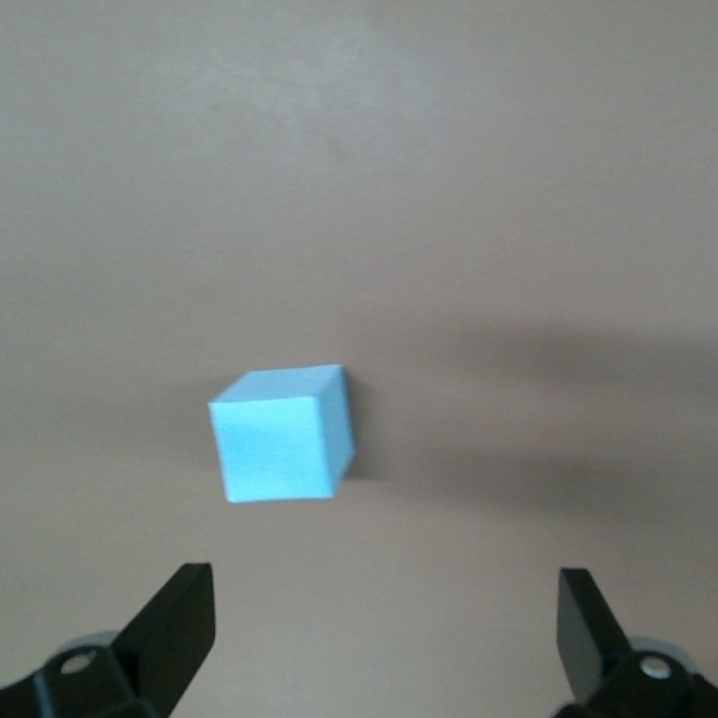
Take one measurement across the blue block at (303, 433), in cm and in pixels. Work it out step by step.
Real size: about 8.4 cm
Edges: (215, 441), (352, 429)
Size in the image = sqrt((352 - 215)^2 + (441 - 429)^2) = 138 px
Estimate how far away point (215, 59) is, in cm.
32.2
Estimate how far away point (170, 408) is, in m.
0.379
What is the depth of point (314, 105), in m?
0.325
